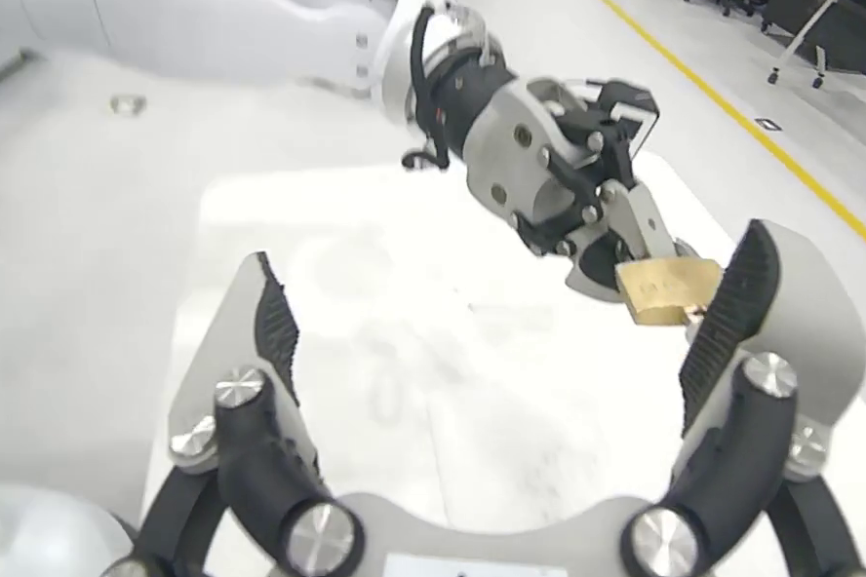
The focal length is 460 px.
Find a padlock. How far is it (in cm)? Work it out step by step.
Pixel: (668, 290)
Edges: (669, 257), (669, 326)
Span in the image = 326 - 257 = 69 px
Actual span ≈ 3.0 cm
Distance = focal length · actual span / span in the image = 460 · 3.0 / 69 = 20.0 cm
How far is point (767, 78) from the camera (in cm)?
283.1
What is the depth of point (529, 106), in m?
0.21
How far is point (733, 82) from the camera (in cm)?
272.8
